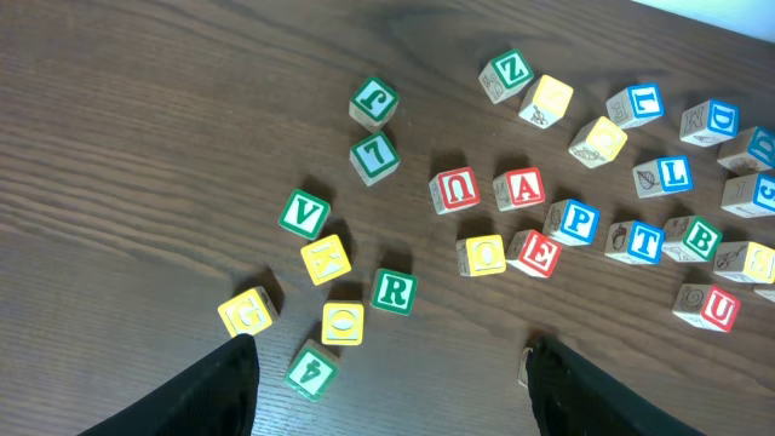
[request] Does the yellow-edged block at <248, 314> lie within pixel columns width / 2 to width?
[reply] No.
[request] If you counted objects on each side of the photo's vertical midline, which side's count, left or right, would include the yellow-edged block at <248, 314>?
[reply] Left.
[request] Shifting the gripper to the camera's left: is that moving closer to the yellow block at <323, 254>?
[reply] Yes.
